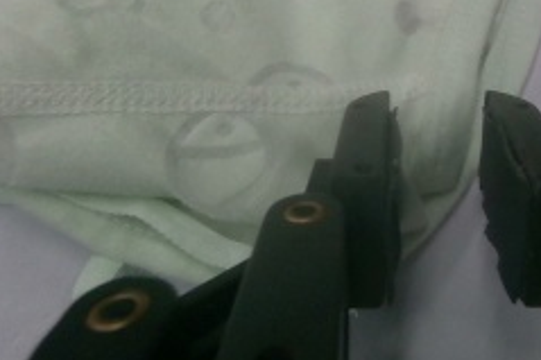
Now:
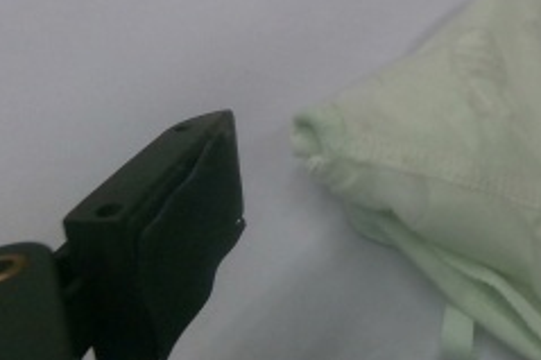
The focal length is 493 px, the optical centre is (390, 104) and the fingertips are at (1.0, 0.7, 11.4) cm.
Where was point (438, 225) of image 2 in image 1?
[37, 172]
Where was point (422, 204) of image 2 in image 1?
[7, 153]
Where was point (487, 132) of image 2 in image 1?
[94, 34]
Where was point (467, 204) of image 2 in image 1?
[70, 136]
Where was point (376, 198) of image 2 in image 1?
out of view
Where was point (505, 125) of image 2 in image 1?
[128, 18]
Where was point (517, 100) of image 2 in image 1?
out of view
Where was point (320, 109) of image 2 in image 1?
out of view
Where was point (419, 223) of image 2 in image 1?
[13, 175]
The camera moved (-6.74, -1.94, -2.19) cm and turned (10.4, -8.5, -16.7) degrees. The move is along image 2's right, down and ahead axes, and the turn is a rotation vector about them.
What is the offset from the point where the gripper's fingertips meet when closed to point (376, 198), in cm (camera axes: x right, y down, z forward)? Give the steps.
Match in image 1: out of view, so can't triangulate
Depth by eye ≈ 13.3 cm
Right of the camera = (x − centre x) × depth / focal length = (376 − 390) × 13.3 / 493 = -0.4 cm
Down from the camera = (y − centre y) × depth / focal length = (198 − 104) × 13.3 / 493 = 2.5 cm
Offset = (right, down, depth) − fingertips = (-0.4, 2.5, 13.3) − (1.0, 0.7, 11.4) = (-1.4, 1.8, 1.9) cm
Would the fingertips close on that exact spot? no
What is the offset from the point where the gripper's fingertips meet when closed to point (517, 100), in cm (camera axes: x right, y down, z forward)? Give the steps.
Match in image 1: out of view, so can't triangulate
Depth by eye ≈ 16.3 cm
Right of the camera = (x − centre x) × depth / focal length = (517 − 390) × 16.3 / 493 = 4.2 cm
Down from the camera = (y − centre y) × depth / focal length = (100 − 104) × 16.3 / 493 = -0.1 cm
Offset = (right, down, depth) − fingertips = (4.2, -0.1, 16.3) − (1.0, 0.7, 11.4) = (3.2, -0.8, 4.9) cm
Would the fingertips close on that exact spot? no
